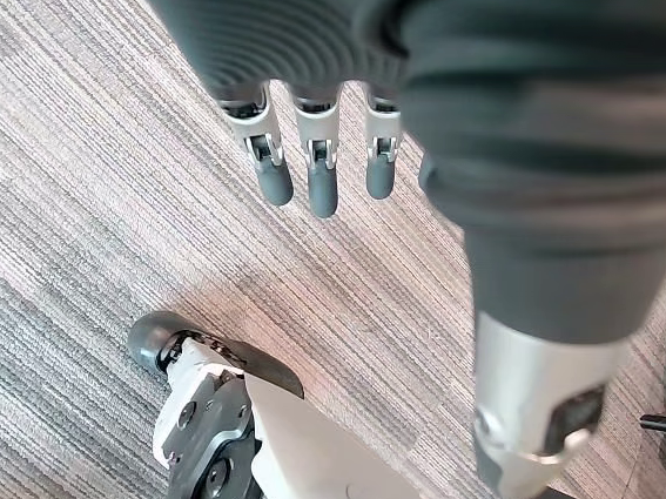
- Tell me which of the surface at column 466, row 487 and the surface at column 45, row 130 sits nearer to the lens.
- The surface at column 45, row 130, by the look of it.
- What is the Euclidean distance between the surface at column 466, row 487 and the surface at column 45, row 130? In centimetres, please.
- Looks like 67.2 centimeters.
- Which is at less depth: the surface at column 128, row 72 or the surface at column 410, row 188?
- The surface at column 128, row 72 is the nearer one.
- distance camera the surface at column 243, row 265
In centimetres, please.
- It's about 42.4 centimeters away.
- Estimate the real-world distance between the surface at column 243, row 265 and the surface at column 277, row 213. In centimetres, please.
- That's roughly 7.8 centimeters.
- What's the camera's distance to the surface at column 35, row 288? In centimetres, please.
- Close to 37.6 centimeters.
